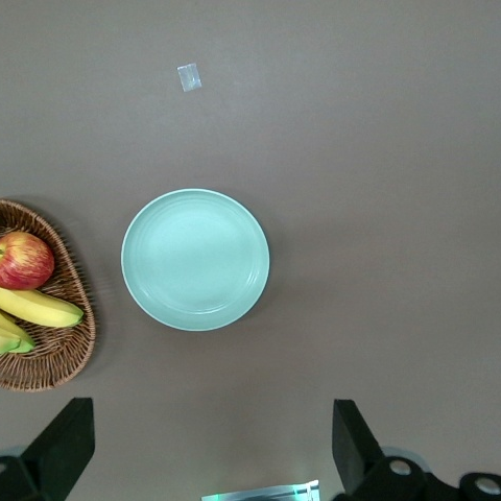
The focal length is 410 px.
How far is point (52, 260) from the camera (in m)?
0.522
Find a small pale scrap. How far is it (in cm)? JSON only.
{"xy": [188, 76], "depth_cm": 50.7}
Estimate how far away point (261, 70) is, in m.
0.507
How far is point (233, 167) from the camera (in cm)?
53.5
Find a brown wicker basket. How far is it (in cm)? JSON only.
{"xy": [61, 354], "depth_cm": 58.1}
